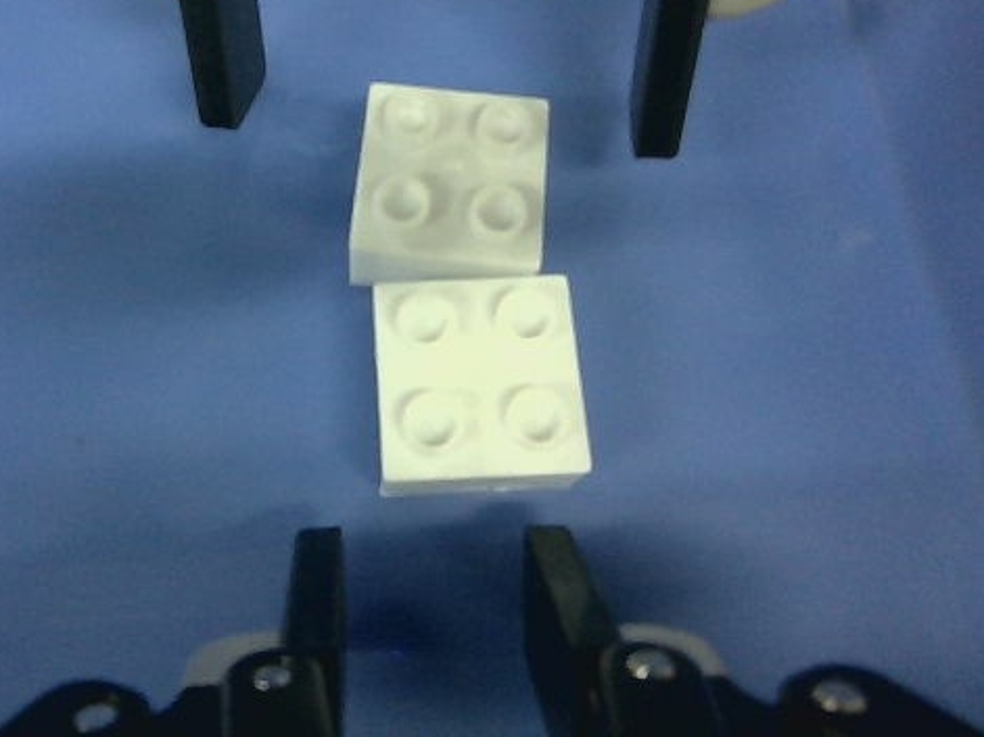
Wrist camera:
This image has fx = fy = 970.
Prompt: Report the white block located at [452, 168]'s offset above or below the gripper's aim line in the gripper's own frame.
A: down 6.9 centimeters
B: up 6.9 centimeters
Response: B: up 6.9 centimeters

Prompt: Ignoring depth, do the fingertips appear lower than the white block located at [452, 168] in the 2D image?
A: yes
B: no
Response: A: yes

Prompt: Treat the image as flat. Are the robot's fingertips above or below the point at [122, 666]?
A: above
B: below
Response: A: above

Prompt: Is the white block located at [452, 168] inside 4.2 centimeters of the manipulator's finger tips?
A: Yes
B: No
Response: B: No

